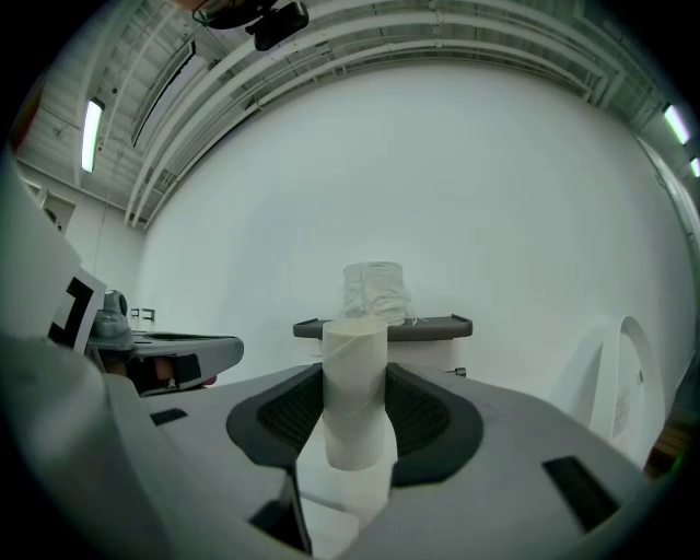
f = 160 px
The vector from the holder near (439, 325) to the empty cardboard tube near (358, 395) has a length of 7.1 in.
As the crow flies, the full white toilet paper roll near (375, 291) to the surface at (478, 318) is 9.0 in.
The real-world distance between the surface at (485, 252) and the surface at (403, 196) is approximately 9.1 in.
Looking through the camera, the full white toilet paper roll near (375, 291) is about 10.0 in away.
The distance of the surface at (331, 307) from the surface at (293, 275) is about 5.6 in.
